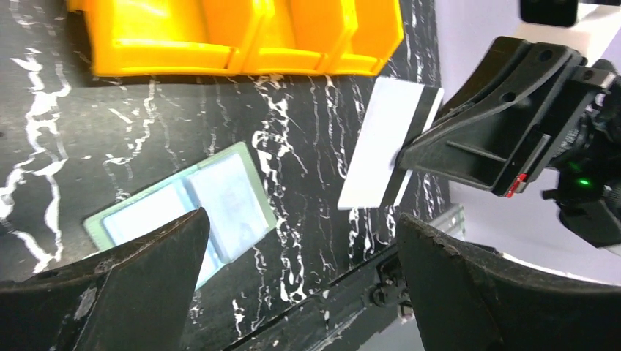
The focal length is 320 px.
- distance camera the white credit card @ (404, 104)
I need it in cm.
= 18.5
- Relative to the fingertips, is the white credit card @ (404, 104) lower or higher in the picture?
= higher
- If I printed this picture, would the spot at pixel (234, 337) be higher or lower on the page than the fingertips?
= lower
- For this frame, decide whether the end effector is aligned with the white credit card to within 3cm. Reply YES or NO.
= NO
